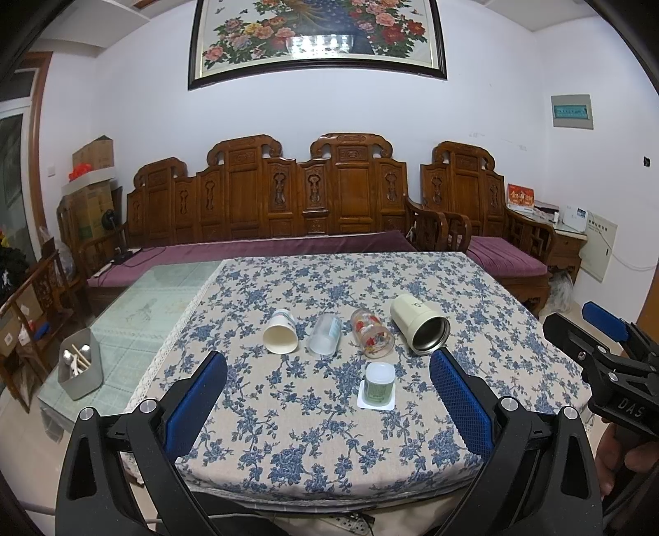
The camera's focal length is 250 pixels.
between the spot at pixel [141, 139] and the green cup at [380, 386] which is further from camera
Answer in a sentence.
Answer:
Of the spot at pixel [141, 139] and the green cup at [380, 386], the one sitting further away is the spot at pixel [141, 139].
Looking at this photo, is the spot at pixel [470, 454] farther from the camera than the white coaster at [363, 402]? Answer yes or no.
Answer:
No.
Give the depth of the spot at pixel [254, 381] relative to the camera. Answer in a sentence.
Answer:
Seen from the camera, the spot at pixel [254, 381] lies at a depth of 1.4 ft.
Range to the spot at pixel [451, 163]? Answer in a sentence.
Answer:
Along the camera's viewing axis, the spot at pixel [451, 163] is 4.8 ft out.
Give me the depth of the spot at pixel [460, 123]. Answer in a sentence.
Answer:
In camera coordinates, the spot at pixel [460, 123] has a depth of 4.5 ft.
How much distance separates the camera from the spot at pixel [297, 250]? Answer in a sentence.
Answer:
From where the picture was taken, the spot at pixel [297, 250] is about 4.5 ft away.
